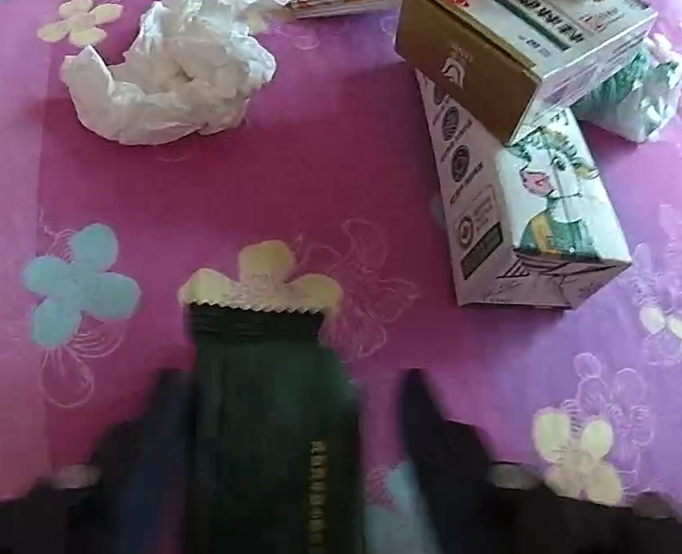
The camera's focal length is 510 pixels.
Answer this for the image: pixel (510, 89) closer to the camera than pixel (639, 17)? Yes.
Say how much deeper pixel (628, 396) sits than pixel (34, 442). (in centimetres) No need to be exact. About 4 cm.
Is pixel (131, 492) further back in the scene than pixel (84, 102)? No.
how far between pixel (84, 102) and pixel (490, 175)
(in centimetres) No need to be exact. About 14 cm.
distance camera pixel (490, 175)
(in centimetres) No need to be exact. About 14 cm.
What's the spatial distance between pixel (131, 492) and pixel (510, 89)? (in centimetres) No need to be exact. About 13 cm.
